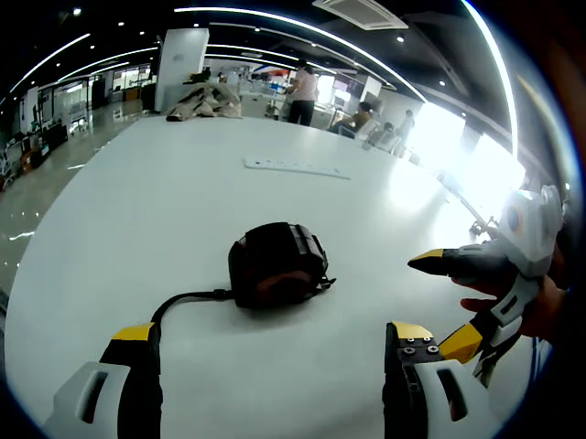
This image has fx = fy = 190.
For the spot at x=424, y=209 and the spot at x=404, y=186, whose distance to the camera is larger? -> spot at x=404, y=186
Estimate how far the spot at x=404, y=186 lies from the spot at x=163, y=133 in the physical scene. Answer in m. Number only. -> 0.922
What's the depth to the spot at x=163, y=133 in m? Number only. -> 0.490
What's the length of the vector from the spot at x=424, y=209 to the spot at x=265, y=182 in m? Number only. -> 0.572
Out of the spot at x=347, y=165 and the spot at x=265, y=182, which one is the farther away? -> spot at x=347, y=165
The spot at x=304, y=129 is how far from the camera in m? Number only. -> 0.883
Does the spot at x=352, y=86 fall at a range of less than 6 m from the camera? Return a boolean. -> True
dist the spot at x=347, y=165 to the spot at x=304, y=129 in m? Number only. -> 0.416
